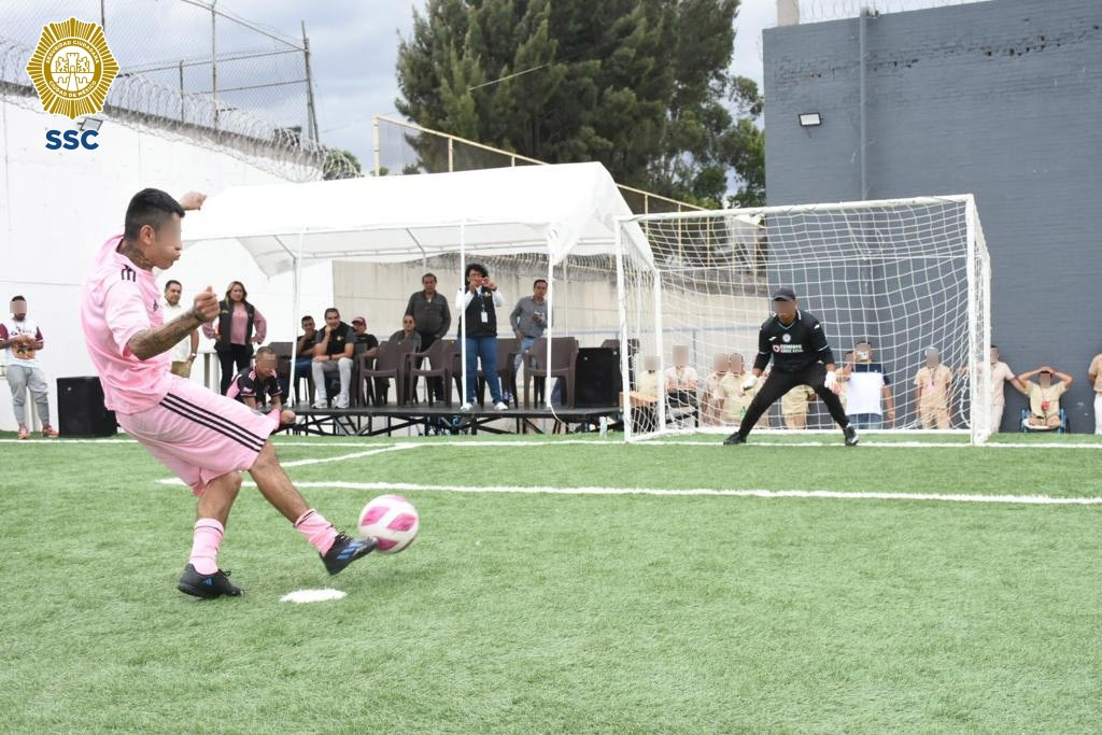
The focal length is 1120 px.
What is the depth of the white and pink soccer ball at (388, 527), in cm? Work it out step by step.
Edges: (357, 523), (419, 523)
Real size ≈ 28.3 cm
Size in pixels = 419 - 357 = 62 px
Distance from the camera = focal length · real size / size in pixels = 1120 · 28.3 / 62 = 511.2 cm
